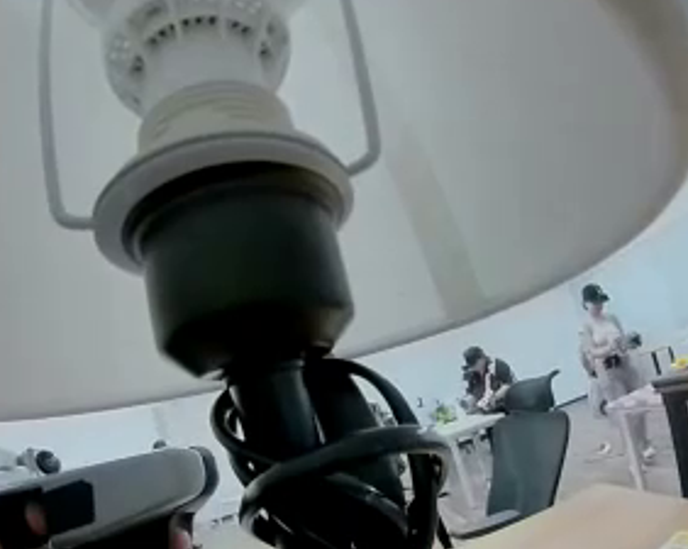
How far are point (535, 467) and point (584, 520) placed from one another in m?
0.551

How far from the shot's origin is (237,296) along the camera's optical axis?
0.076m

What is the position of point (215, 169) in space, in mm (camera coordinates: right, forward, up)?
(-28, 83, 24)

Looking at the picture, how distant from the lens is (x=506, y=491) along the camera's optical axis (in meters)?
1.276

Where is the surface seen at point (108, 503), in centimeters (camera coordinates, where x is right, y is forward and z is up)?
(-10.3, 12.1, -9.0)

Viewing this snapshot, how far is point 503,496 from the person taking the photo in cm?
128.1

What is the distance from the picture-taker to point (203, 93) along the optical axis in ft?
0.311

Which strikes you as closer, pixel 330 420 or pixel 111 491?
pixel 330 420

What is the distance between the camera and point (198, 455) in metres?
0.145

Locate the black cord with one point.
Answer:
(335, 508)

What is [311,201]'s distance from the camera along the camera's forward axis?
0.091 metres

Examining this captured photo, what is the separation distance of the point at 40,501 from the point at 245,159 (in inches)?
6.20

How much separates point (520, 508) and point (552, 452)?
274mm

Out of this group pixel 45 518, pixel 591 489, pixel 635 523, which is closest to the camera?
pixel 45 518

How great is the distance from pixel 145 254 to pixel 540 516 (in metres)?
1.121

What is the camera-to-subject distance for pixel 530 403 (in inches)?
53.83

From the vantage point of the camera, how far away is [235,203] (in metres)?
0.082

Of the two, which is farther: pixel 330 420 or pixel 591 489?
pixel 591 489
